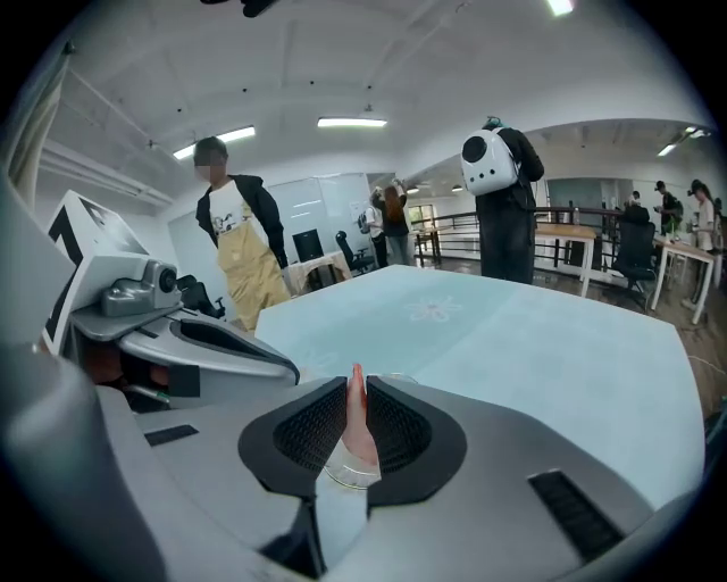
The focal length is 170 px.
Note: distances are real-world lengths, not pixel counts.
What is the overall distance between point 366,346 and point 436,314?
0.633 ft

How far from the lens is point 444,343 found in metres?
0.304

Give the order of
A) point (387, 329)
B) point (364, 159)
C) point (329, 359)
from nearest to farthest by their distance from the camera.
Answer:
1. point (329, 359)
2. point (387, 329)
3. point (364, 159)

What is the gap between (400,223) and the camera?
7.418 feet

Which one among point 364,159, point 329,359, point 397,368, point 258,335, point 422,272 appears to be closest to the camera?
point 397,368

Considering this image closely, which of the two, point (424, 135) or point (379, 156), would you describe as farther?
point (379, 156)

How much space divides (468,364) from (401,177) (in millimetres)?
4149

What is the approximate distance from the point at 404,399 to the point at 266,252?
3.087 feet

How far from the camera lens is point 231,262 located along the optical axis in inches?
29.26

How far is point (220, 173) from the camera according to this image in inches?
23.85

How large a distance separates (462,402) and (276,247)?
0.988 metres

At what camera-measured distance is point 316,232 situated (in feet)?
7.622

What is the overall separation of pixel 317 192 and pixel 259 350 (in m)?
3.249

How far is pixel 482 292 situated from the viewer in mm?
442

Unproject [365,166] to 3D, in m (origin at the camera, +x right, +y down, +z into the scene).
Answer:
(0.031, -2.467, 2.943)

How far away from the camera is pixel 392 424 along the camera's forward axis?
0.070 m

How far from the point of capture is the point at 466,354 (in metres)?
0.264

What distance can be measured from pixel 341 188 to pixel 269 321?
10.094 ft

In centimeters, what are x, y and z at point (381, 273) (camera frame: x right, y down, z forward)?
(8.9, -9.3, 86.9)

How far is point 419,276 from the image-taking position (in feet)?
2.249

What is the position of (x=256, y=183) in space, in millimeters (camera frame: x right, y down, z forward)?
(-559, -562, 719)

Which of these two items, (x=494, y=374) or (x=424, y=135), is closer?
(x=494, y=374)

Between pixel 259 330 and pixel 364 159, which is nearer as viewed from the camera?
pixel 259 330
